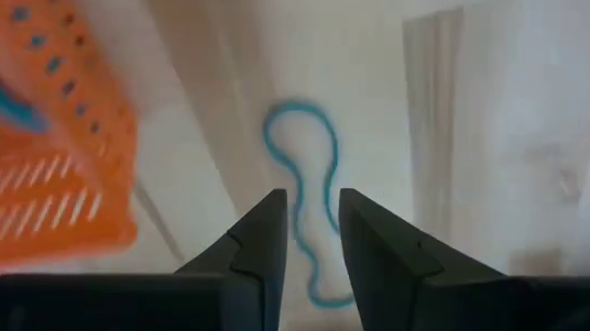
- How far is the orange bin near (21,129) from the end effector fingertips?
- 0.129 meters.
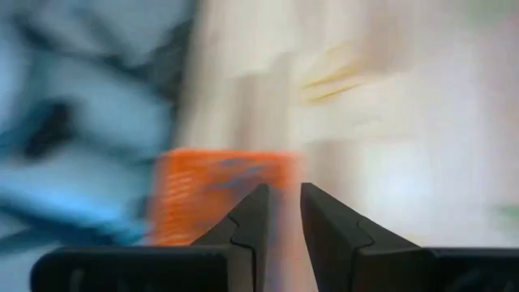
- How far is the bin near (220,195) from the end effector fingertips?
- 0.165 meters.
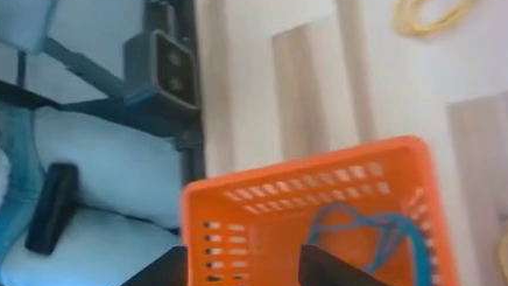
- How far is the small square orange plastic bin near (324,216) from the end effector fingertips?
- 0.114 meters.
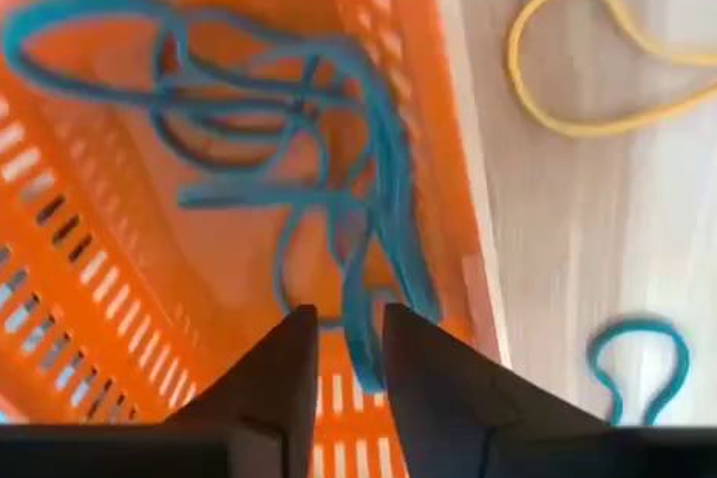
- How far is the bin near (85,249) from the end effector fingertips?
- 0.082 meters.
